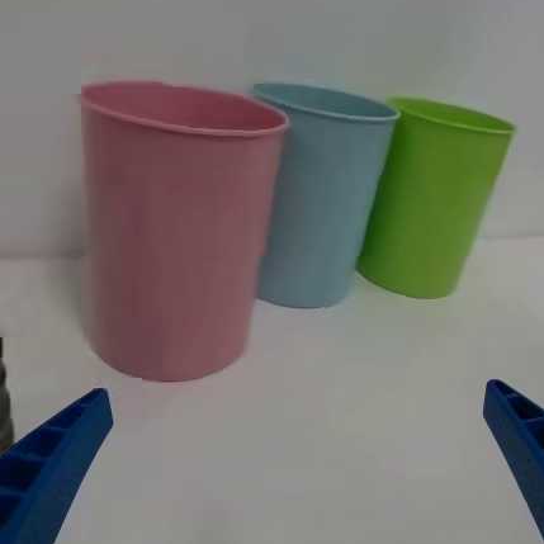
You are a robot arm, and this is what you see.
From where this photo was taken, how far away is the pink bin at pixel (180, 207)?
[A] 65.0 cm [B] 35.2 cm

[B] 35.2 cm

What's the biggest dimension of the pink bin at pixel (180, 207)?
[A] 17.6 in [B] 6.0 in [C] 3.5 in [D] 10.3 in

[D] 10.3 in

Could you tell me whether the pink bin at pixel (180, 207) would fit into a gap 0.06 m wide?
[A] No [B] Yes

[A] No

